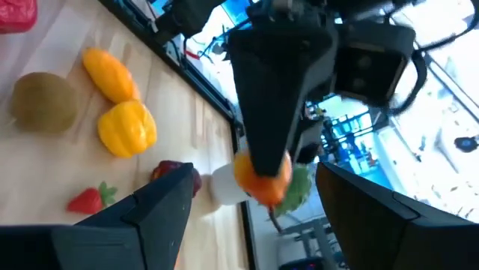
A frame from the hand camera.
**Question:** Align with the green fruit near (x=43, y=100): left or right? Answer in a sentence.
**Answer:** Horizontally, the green fruit near (x=43, y=100) is offset from the gripper to the left.

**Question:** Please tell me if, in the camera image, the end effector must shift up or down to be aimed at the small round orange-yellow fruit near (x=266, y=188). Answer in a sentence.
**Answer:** In image space, the end effector points at the small round orange-yellow fruit near (x=266, y=188) after moving down.

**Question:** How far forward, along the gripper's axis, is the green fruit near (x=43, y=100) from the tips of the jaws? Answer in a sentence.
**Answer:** The forward offset of the green fruit near (x=43, y=100) from the gripper's fingertips along the approach axis is 6.4 in.

